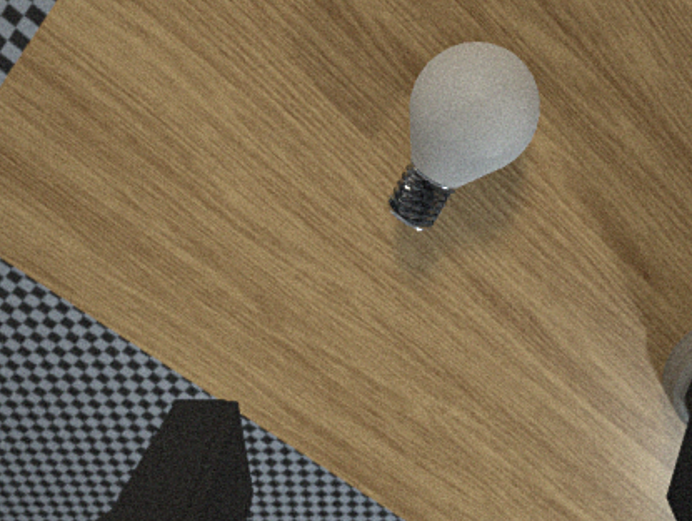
### Verify: the bulb at (x=462, y=126) has smaller depth from the camera than pixel (x=642, y=458). (Y/N)
Y

### Between the bulb at (x=462, y=126) and pixel (x=377, y=374), how far is it? Use mm.
192 mm

### Say the depth of pixel (x=257, y=394). Use mm.
404 mm

### Q: distance between pixel (x=79, y=435) and pixel (x=177, y=259)? Use mm.
1540 mm

### Camera distance of pixel (x=377, y=374)? Use mm.
389 mm

### I need the actual distance from pixel (x=364, y=87) to pixel (x=257, y=394), not the on-screen one. Use mm.
210 mm

### Give me the depth of pixel (x=122, y=50). Use mm.
296 mm

### what's the real distance pixel (x=642, y=458) to pixel (x=122, y=50)
Use mm.
401 mm

